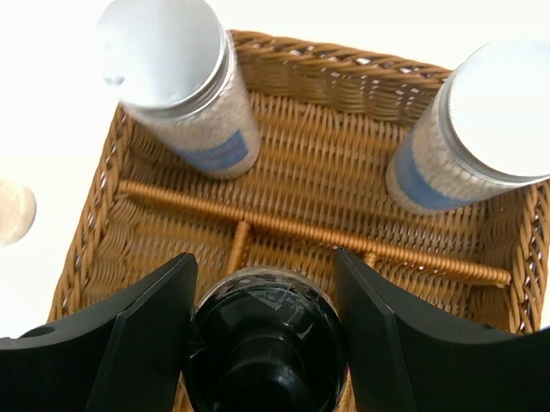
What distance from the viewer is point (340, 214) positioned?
29.1cm

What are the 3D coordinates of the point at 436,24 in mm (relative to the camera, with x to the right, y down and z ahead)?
(141, -159, 323)

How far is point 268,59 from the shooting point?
0.873 feet

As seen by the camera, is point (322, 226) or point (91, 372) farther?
point (322, 226)

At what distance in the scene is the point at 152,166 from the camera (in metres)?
0.30

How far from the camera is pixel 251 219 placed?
0.24 metres

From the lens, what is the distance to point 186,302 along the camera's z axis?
0.13m

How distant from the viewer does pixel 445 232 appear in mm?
282

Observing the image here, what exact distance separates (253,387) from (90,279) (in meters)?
0.20

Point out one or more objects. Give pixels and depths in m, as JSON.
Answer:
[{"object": "cross bar", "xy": [303, 229], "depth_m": 0.234}]

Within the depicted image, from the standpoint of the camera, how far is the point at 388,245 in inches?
9.03

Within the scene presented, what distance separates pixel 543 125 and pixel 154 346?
0.16m

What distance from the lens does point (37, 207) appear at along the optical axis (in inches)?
12.19

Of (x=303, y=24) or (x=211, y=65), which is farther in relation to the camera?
(x=303, y=24)

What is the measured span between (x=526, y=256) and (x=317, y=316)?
0.18m

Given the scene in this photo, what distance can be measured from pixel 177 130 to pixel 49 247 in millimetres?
199

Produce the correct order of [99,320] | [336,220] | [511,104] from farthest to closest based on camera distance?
1. [336,220]
2. [511,104]
3. [99,320]

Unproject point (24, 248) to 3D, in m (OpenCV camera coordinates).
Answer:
(-0.208, 0.035, 0.304)
